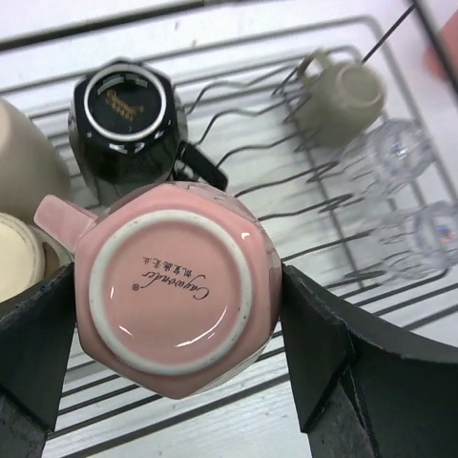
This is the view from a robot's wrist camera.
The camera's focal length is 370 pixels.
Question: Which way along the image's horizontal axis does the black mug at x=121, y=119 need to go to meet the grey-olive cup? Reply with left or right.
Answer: right

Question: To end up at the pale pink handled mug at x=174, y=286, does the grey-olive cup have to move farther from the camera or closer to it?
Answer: closer

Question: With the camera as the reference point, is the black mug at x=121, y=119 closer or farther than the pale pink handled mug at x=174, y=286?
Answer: farther

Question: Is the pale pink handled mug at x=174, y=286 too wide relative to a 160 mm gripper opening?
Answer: Nope

